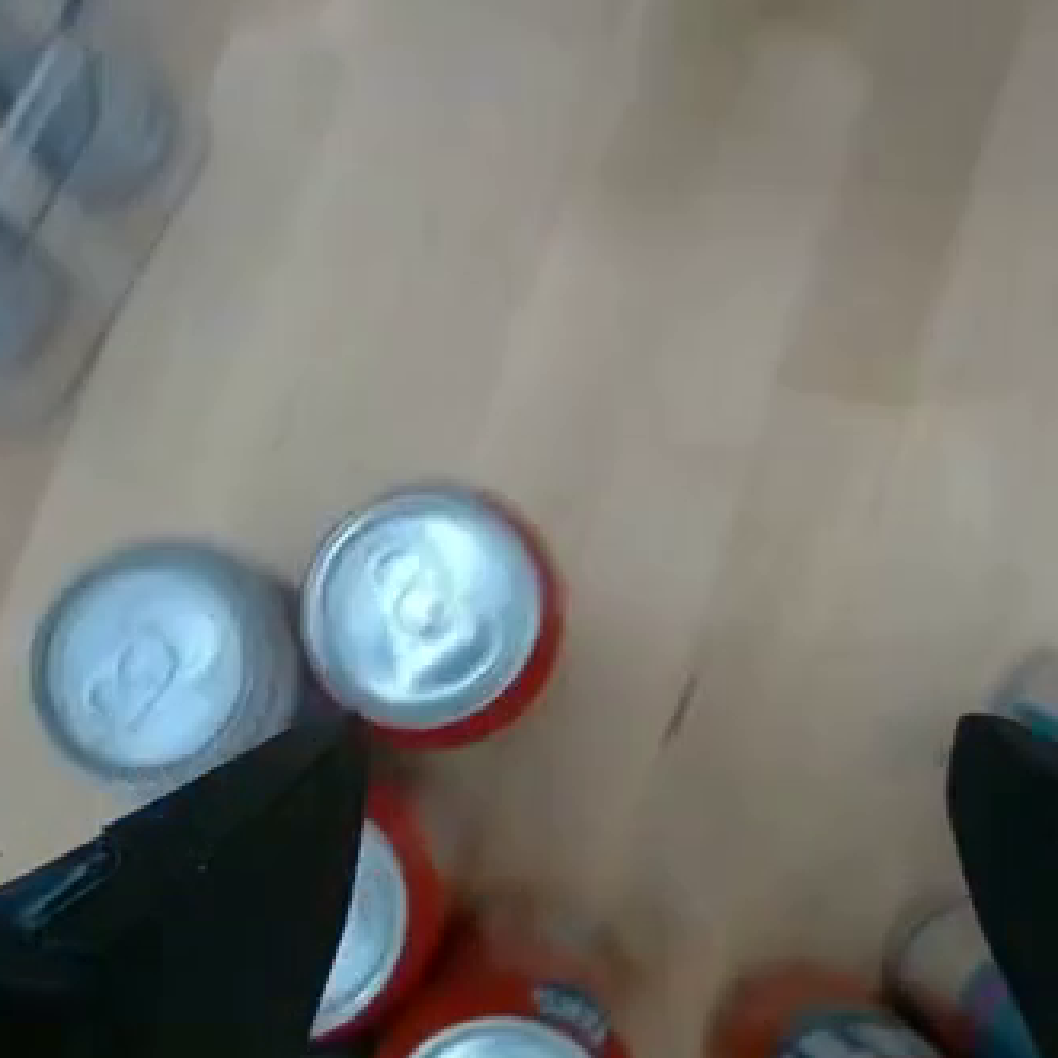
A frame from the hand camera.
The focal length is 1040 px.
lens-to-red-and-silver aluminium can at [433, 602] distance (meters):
0.237
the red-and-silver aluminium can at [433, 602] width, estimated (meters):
0.060
